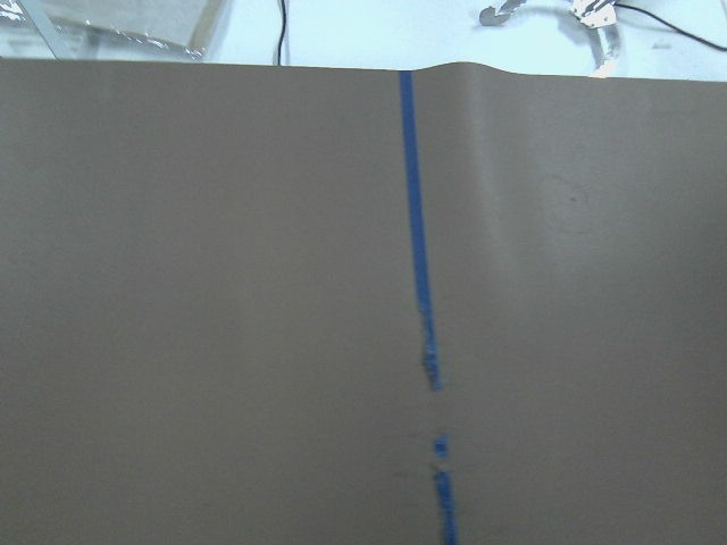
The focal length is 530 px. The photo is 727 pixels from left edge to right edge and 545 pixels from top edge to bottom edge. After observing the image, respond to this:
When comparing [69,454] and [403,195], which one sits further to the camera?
[403,195]

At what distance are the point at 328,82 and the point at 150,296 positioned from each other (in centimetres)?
21.3

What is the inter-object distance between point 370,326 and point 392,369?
0.032m

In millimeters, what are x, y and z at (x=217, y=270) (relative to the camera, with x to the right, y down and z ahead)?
(-98, -3, 354)

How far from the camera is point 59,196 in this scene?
1.177 ft

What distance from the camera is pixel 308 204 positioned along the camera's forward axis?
37.9 cm

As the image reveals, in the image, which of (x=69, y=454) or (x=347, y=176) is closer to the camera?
(x=69, y=454)

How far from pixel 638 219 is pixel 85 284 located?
15.77 inches

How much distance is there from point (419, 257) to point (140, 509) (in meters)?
0.235

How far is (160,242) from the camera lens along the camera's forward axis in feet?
1.170

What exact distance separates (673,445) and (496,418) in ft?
0.397

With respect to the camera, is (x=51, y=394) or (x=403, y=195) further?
(x=403, y=195)

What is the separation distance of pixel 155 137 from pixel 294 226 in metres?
0.122

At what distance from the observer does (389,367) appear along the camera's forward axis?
0.346 meters

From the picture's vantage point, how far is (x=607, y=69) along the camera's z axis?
1.952 feet

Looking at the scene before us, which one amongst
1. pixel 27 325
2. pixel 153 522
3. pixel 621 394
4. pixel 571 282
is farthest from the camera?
pixel 571 282

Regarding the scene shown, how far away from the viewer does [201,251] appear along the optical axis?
35.8 cm

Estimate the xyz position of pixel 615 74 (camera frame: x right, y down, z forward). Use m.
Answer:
(0.284, -0.228, 0.595)

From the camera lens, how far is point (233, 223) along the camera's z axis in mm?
367

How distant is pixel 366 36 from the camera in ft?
1.981

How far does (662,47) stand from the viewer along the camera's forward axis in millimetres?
619

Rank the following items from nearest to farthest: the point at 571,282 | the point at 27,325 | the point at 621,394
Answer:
the point at 27,325
the point at 621,394
the point at 571,282

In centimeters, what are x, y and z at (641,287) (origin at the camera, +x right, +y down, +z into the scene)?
(20.3, 0.9, 38.8)
